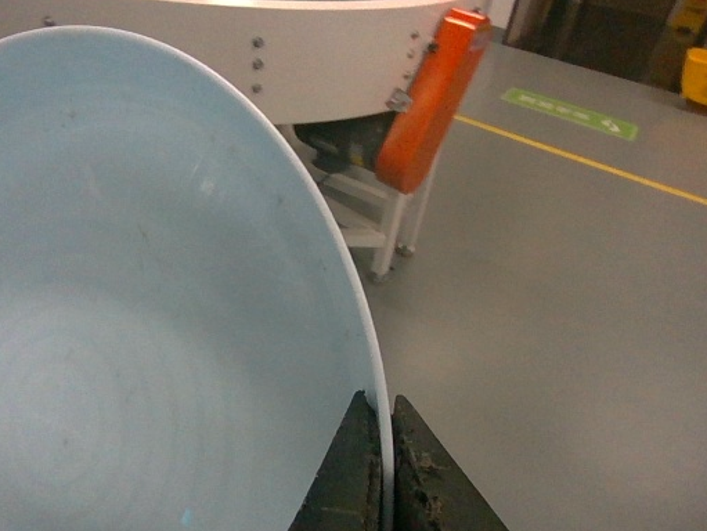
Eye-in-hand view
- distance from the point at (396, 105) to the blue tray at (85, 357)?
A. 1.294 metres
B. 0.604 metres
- A
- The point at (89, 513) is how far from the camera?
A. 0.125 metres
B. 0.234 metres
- A
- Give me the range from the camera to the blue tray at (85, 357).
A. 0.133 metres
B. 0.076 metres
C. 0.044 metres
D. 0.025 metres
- A
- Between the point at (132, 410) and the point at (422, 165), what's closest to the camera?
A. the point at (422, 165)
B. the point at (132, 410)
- B
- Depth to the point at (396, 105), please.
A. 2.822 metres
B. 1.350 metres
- B
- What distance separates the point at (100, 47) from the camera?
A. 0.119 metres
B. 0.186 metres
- A
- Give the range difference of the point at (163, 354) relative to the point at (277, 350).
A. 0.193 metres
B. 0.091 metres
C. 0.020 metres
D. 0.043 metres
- C
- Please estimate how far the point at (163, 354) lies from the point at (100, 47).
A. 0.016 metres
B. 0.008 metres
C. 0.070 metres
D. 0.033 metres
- C
